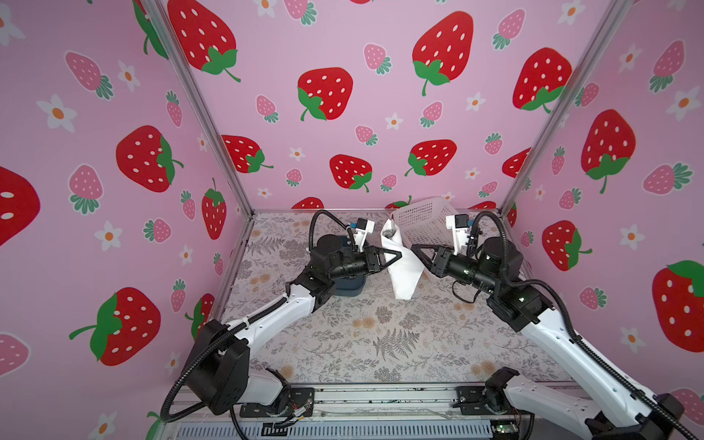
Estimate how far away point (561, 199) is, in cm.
92.0
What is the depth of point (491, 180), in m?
1.17
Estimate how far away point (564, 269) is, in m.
0.91
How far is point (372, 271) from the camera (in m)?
0.64
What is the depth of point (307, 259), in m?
1.08
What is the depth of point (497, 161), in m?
1.09
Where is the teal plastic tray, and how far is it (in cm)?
(351, 286), 92.1 cm
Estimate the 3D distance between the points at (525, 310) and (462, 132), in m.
0.73
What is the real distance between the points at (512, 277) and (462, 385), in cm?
43.5
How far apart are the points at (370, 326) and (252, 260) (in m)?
0.54
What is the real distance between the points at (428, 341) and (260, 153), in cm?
92.6
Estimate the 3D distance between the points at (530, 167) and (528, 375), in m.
0.76
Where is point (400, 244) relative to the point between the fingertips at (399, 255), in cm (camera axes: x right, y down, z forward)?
0.0, -2.7, -0.5
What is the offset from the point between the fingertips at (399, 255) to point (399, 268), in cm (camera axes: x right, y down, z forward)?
-0.3, 3.5, -1.0
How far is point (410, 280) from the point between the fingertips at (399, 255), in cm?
7.1
